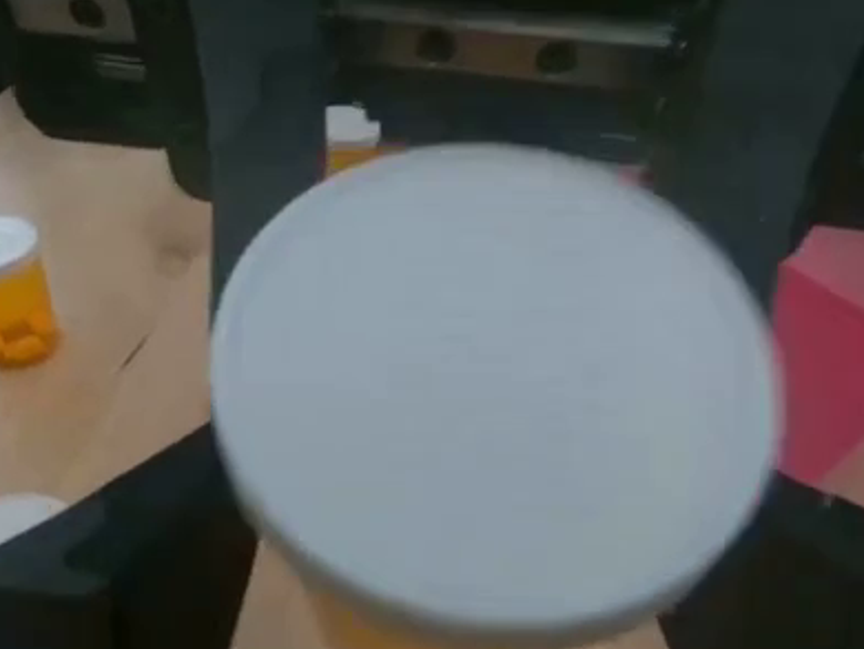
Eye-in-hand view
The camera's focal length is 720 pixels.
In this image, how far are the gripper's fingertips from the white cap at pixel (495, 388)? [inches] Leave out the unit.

1.9

